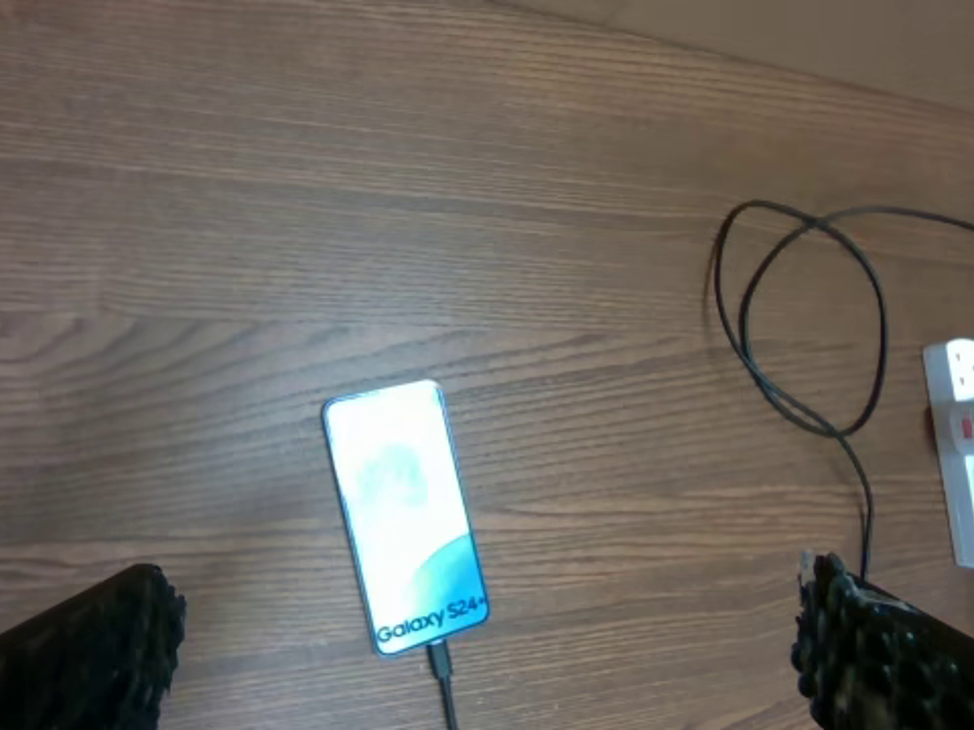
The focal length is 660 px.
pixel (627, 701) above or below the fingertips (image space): below
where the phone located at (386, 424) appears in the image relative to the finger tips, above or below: above
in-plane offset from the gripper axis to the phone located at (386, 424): 2.7 in to the left and 5.6 in down
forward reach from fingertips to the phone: 11.2 in
